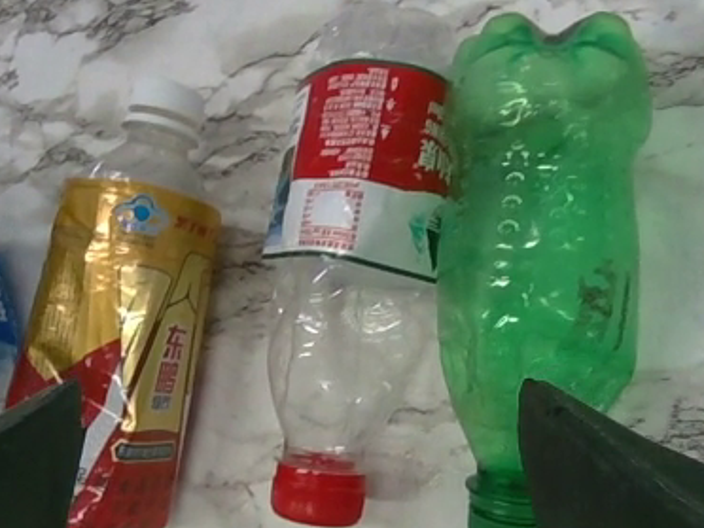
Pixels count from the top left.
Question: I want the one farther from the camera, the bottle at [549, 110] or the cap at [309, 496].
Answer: the cap

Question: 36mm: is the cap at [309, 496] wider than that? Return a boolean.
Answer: false

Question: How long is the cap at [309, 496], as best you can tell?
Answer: 30mm

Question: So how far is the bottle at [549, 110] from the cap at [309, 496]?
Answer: 140mm

